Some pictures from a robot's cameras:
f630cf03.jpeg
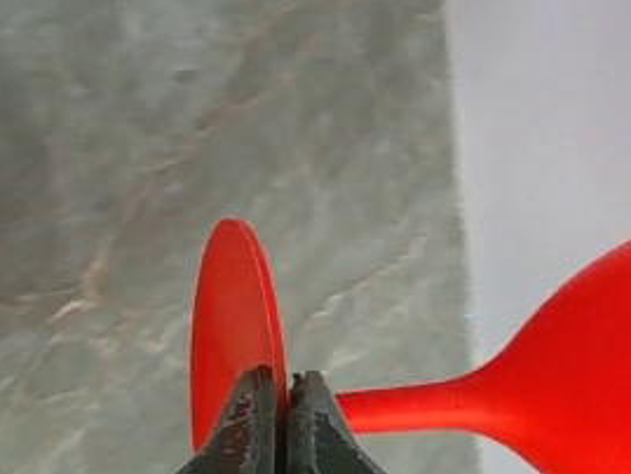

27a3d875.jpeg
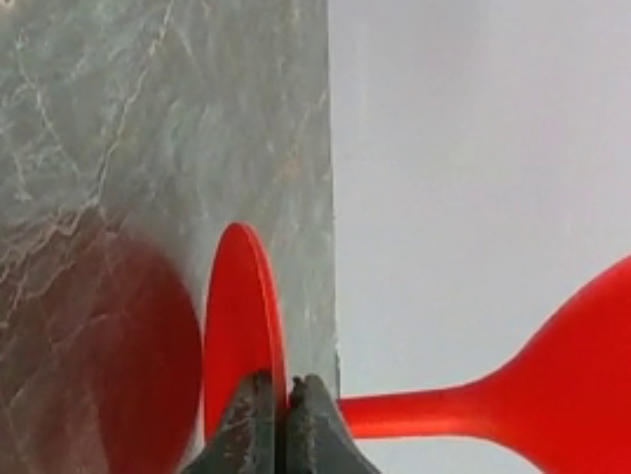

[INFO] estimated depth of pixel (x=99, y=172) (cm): 15
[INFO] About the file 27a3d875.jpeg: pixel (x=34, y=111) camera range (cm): 13
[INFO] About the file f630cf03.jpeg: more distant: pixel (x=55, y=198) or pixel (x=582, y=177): pixel (x=582, y=177)
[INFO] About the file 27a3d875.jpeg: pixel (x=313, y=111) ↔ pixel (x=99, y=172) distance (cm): 15
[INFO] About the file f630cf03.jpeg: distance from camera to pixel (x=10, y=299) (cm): 22
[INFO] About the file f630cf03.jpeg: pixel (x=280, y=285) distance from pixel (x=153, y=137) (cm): 7
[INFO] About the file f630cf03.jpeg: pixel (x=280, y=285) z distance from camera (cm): 29
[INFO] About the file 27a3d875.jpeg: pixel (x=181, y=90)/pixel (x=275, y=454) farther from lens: pixel (x=181, y=90)
